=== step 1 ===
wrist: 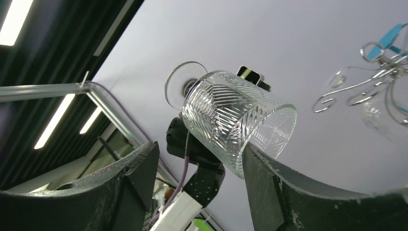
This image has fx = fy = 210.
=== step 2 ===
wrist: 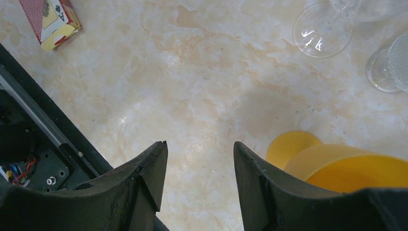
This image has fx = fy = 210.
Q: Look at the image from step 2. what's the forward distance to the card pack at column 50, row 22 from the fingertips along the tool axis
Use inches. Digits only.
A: 9.1
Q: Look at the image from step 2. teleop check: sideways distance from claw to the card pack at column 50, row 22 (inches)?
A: left by 9.0
